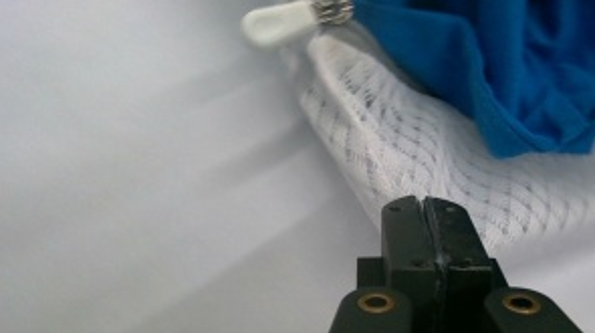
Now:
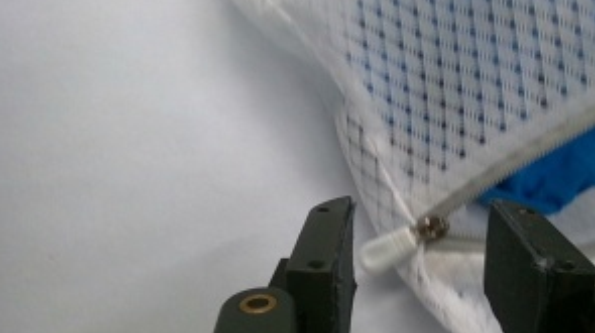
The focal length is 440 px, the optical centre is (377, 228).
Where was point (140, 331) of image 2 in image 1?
[21, 317]
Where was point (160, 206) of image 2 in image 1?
[22, 161]
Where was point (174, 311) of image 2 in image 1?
[61, 286]
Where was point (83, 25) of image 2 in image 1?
out of view
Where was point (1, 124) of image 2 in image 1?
out of view
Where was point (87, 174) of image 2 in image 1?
out of view
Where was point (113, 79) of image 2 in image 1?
out of view
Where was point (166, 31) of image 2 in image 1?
out of view
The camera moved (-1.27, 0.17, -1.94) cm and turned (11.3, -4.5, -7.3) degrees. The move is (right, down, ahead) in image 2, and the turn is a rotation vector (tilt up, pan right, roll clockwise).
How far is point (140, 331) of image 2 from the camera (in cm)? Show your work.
Match in image 1: (21, 317)
Lens distortion: small
With the camera's turn undone = (21, 317) rotated by (-11.3, 4.5, 7.3) degrees = (46, 359)
Disparity in x = 46 - 140 = -94 px
Pixels from centre = 46 - 377 = -331 px
Depth = (focal length · move right - pixels from centre · move ahead) / disparity = (440 · (-1.27) - (-331) · (-1.94)) / (-94) = (-558.8 - 642.14) / (-94) = -1200.94 / (-94) = 12.8 cm
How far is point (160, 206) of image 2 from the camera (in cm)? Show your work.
Match in image 1: (22, 161)
Lens distortion: small
With the camera's turn undone = (22, 161) rotated by (-11.3, 4.5, 7.3) degrees = (87, 210)
Disparity in x = 87 - 160 = -73 px
Pixels from centre = 87 - 377 = -290 px
Depth = (focal length · move right - pixels from centre · move ahead) / disparity = (440 · (-1.27) - (-290) · (-1.94)) / (-73) = (-558.8 - 562.6) / (-73) = -1121.4 / (-73) = 15.4 cm
